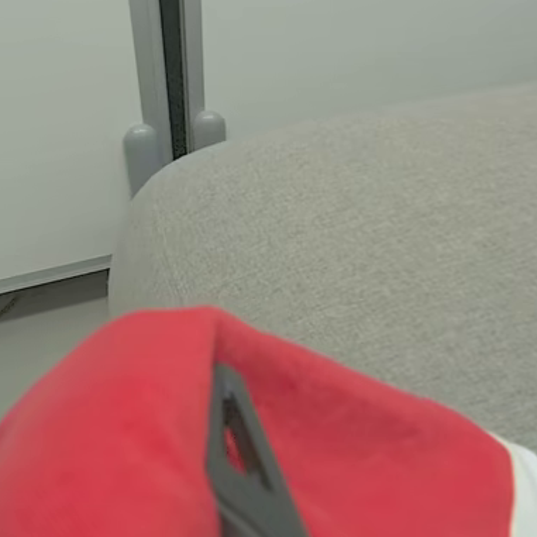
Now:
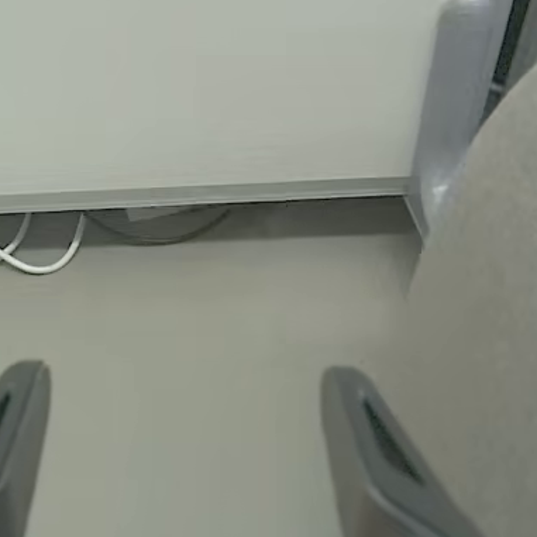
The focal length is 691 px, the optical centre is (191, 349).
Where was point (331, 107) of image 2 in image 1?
[69, 212]
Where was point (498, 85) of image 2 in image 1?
hidden
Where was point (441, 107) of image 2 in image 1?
hidden
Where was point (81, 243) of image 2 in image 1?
out of view
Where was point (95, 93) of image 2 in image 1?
out of view
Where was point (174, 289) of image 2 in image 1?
out of view
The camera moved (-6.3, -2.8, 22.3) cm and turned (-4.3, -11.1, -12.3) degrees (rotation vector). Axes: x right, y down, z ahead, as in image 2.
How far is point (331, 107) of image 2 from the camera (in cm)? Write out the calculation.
In image 1: (69, 212)
Lens distortion: small
Corrected for the turn = (69, 212) rotated by (4.3, 11.1, 12.3) degrees = (240, 150)
Parallax in x = 240 − 331 = -91 px
Pixels from centre = 240 − 191 = 49 px
Depth = (focal length × move right − pixels from centre × move ahead) ÷ parallax = (691 × (-6.3) − 49 × 22.3) ÷ (-91) = (-4353.3 − 1092.7) ÷ (-91) = -5446 ÷ (-91) = 59.8 cm
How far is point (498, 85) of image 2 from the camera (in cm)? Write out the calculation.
In image 1: hidden, so can't triangulate
Depth by eye ≈ 58.1 cm
